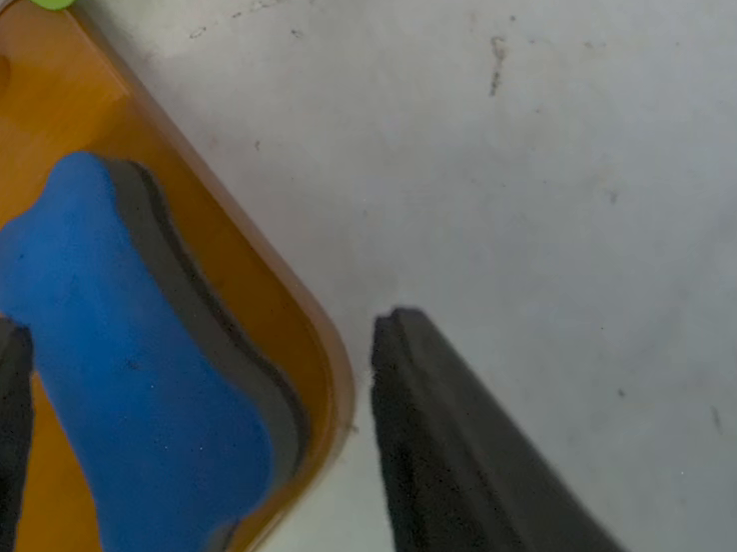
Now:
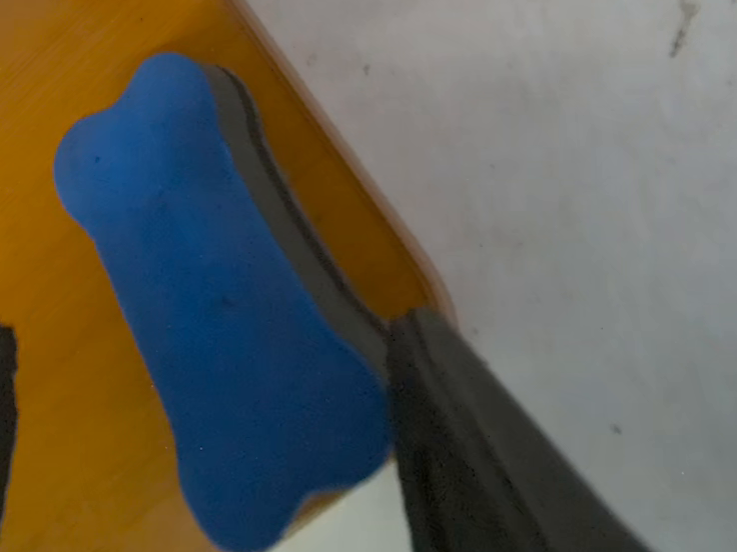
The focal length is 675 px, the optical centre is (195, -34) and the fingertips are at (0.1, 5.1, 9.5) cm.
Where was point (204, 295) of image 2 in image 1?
[111, 363]
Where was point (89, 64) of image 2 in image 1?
[22, 176]
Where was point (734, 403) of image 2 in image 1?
[575, 392]
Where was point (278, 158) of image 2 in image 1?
[183, 234]
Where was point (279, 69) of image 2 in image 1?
[181, 156]
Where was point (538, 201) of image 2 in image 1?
[403, 238]
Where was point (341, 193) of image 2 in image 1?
[239, 257]
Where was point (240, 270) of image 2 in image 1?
[140, 334]
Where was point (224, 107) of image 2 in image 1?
[126, 192]
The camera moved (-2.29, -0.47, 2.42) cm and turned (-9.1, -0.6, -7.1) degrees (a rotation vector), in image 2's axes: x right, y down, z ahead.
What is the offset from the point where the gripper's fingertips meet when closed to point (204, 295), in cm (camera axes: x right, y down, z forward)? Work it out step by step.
Match in image 1: (111, 363)
Lens distortion: small
Without the rotation = (111, 363) rotated by (9.1, 0.6, 7.1) degrees = (86, 218)
Parallax in x = 86 - 204 = -118 px
Pixels from centre = 86 - 195 = -109 px
Depth = (focal length · move right - pixels from centre · move ahead) / parallax = (675 · (-2.29) - (-109) · 2.42) / (-118) = (-1545.75 - (-263.78)) / (-118) = -1281.97 / (-118) = 10.9 cm
Right of the camera ≈ 0.1 cm
Down from the camera ≈ 5.0 cm
From the fingertips = (right, down, depth) - fingertips = (0.1, 5.0, 10.9) - (0.1, 5.1, 9.5) = (0.0, -0.1, 1.4) cm
Would the fingertips close on that exact spot? maybe
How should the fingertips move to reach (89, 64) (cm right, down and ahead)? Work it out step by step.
Match in image 1: (22, 176)
Lens distortion: small
Without the rotation = (22, 176) rotated by (9.1, 0.6, 7.1) degrees = (18, 41)
Parallax in x = 18 - 89 = -71 px
Pixels from centre = 18 - 195 = -177 px
Depth = (focal length · move right - pixels from centre · move ahead) / parallax = (675 · (-2.29) - (-177) · 2.42) / (-71) = (-1545.75 - (-428.34)) / (-71) = -1117.41 / (-71) = 15.7 cm
Right of the camera ≈ -2.5 cm
Down from the camera ≈ 2.1 cm
From the fingertips = (right, down, depth) - fingertips = (-2.5, 2.1, 15.7) - (0.1, 5.1, 9.5) = (-2.6, -3.0, 6.2) cm
Would the fingertips close on that exact spot? no
